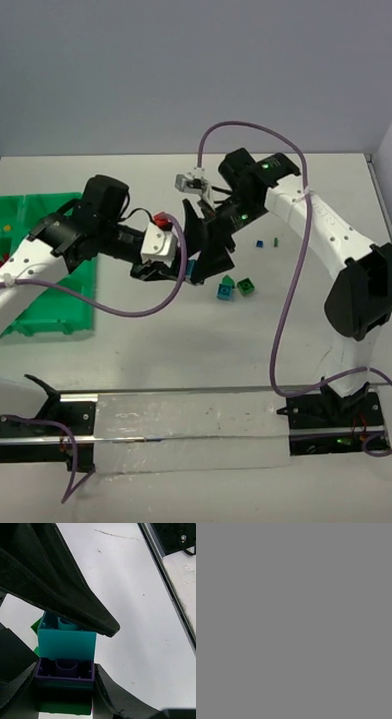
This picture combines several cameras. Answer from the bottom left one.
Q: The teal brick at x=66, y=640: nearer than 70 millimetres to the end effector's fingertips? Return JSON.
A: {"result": true}
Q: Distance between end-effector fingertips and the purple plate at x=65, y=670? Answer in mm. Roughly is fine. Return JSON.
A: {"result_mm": 25}
